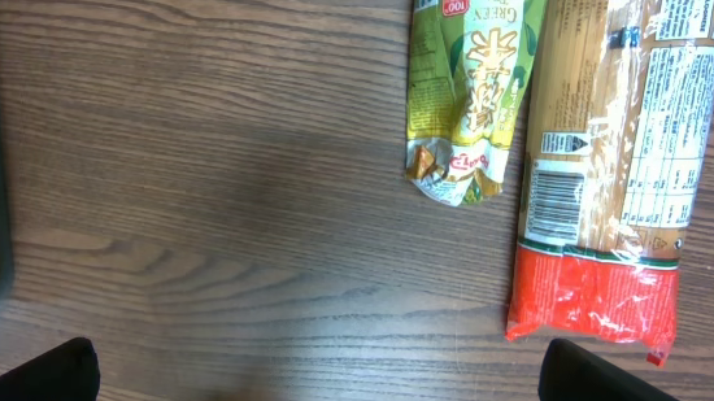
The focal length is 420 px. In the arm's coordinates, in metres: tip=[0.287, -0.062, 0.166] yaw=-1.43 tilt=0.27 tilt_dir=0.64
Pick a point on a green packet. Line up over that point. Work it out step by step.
Green packet: pixel (479, 16)
Going straight down, the gripper lands at: (347, 207)
Gap right in the image ~ 0.058 m
Gap up in the image ~ 0.101 m
Image right, in the arm's axes = (cos(yaw), sin(yaw)) = (cos(-1.43), sin(-1.43)) = (0.140, -0.990)
Image up, in the arm's axes = (-sin(yaw), cos(yaw)) = (0.990, 0.140)
Move = gap right * image right + gap up * image up = 0.058 * (0.140, -0.990) + 0.101 * (0.990, 0.140) = (0.108, -0.043) m
New position = tip + move = (0.287, -0.062) + (0.108, -0.043) = (0.395, -0.105) m
Length of the move = sqrt(0.108**2 + (-0.043)**2) = 0.116 m
Lined up before moving (within 0.02 m)? 0.116 >= 0.02, so no
